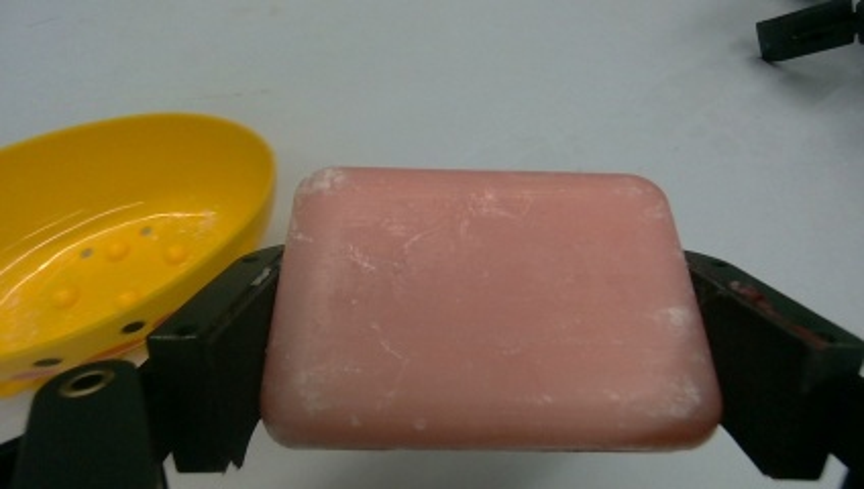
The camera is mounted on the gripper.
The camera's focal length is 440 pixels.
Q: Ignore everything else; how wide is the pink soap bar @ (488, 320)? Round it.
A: Somewhere near 5 cm.
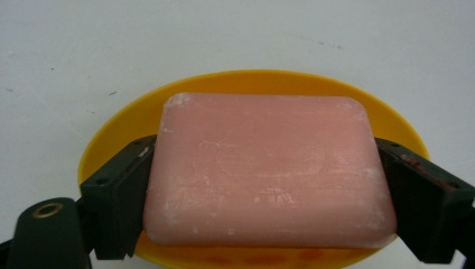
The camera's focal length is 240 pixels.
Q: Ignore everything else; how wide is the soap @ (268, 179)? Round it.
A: Somewhere near 5 cm.
